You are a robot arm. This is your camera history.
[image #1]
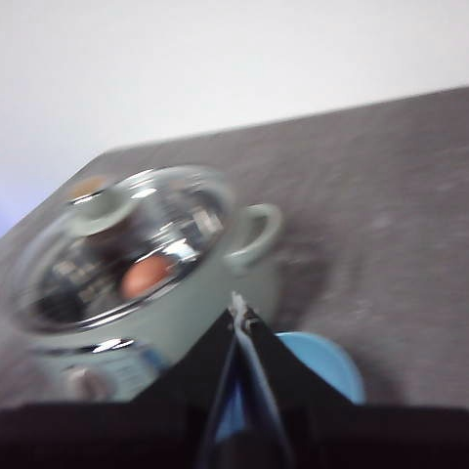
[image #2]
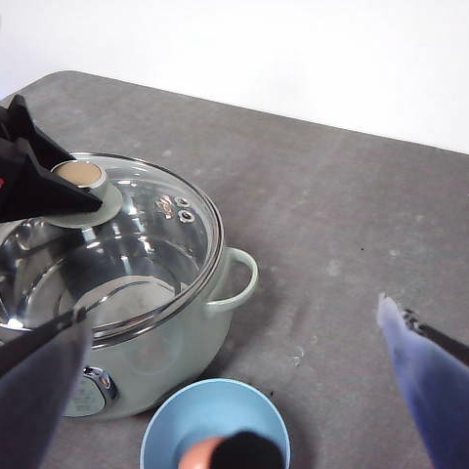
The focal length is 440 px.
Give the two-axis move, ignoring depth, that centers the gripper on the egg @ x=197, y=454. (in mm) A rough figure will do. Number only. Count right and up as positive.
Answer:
(-34, -233)
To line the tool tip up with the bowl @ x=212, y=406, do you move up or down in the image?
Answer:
down
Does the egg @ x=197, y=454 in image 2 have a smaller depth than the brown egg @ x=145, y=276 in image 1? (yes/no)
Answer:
yes
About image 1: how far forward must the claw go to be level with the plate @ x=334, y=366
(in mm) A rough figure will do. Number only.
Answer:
161
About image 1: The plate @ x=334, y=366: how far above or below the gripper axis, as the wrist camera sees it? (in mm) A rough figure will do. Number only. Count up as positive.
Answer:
-144
